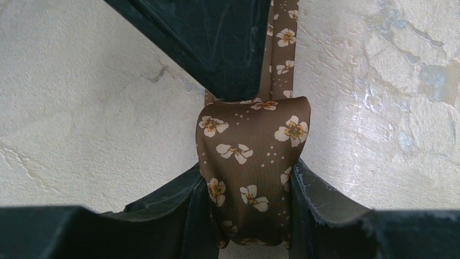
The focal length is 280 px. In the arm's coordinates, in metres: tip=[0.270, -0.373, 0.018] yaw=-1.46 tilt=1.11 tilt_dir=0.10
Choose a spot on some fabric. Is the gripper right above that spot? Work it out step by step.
Fabric: pixel (251, 132)
Spot straight below the gripper: (255, 152)
Error right in the image: about -0.001 m
Error up in the image: about 0.002 m
Image right, in the arm's axes = (cos(yaw), sin(yaw)) = (cos(-1.46), sin(-1.46)) = (0.111, -0.994)
Image up, in the arm's axes = (-sin(yaw), cos(yaw)) = (0.994, 0.111)
Move = error right * image right + error up * image up = -0.001 * (0.111, -0.994) + 0.002 * (0.994, 0.111) = (0.002, 0.001) m
Goal = tip + move = (0.270, -0.373) + (0.002, 0.001) = (0.272, -0.372) m
Distance to move = sqrt(0.002^2 + 0.001^2) = 0.002 m
Lined up (within 0.02 m)? 0.002 < 0.02, so yes
